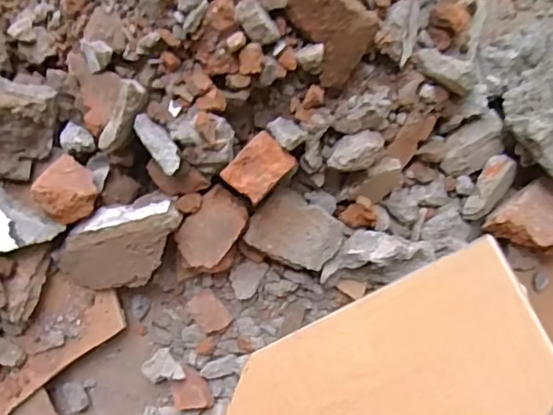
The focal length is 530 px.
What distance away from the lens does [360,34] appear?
46.4cm

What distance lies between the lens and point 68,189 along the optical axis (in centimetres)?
50.5

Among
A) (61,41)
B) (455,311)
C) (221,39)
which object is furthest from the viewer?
(61,41)

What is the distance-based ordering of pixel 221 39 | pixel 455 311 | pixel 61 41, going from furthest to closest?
pixel 61 41 > pixel 221 39 > pixel 455 311

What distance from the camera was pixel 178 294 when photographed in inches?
24.56

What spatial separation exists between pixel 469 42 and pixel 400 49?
97mm

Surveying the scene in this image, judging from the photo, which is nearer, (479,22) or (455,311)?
(455,311)

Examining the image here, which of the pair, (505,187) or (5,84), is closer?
(5,84)

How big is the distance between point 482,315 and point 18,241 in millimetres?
430

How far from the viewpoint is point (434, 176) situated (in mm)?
592

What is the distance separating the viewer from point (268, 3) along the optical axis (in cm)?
45.5

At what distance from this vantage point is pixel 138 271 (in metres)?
0.555

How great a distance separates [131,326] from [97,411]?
12.2 cm

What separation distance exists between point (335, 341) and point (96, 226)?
25.7cm

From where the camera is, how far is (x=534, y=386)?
1.179ft

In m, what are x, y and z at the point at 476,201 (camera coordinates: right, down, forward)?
(0.215, -0.005, 0.566)

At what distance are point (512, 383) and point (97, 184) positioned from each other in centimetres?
41.5

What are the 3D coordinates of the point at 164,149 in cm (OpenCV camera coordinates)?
(-9.9, -4.9, 48.6)

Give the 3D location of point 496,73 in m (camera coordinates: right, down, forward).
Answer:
(0.230, -0.136, 0.560)

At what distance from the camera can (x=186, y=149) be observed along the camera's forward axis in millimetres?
510

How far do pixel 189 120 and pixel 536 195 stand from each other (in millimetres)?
365

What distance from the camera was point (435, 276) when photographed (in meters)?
0.442

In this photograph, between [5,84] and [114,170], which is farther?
[114,170]
